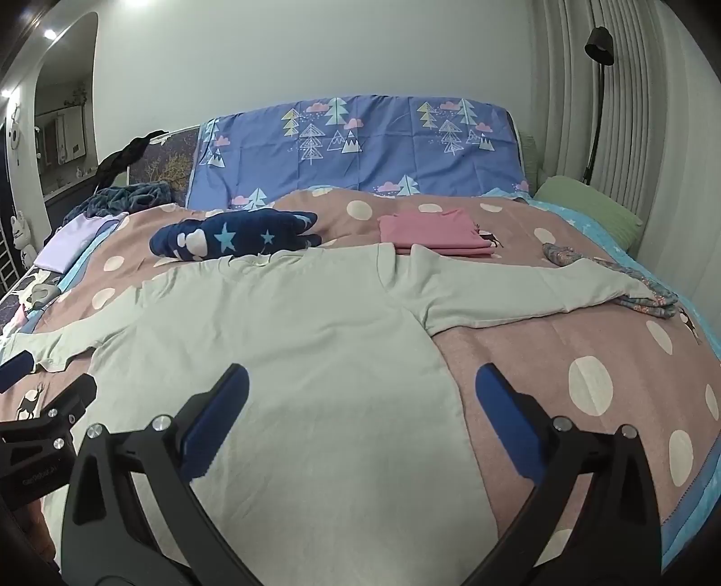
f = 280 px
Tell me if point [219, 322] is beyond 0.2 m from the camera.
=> Yep
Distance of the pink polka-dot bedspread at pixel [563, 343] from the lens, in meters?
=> 0.252 m
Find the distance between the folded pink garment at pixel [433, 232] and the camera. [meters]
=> 0.514 m
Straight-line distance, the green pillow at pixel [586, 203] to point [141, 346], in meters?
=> 1.340 m
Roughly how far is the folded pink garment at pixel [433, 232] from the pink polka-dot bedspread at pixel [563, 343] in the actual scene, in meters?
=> 0.326 m
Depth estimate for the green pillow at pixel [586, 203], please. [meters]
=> 0.784 m
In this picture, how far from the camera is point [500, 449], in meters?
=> 0.179 m
